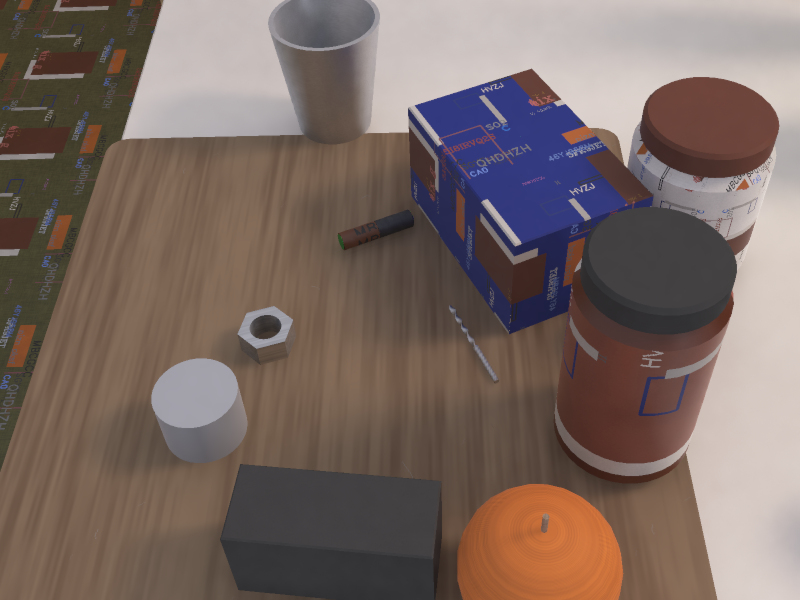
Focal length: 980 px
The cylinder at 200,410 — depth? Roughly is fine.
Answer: 454 millimeters
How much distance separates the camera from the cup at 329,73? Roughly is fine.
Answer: 576 millimeters
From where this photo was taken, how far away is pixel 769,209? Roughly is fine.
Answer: 574 millimeters
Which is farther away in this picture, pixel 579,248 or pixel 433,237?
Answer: Pixel 433,237
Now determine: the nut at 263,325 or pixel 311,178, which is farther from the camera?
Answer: Pixel 311,178
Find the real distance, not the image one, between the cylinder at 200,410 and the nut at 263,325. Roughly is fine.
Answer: 78 millimeters
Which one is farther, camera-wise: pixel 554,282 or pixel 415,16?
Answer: Pixel 415,16
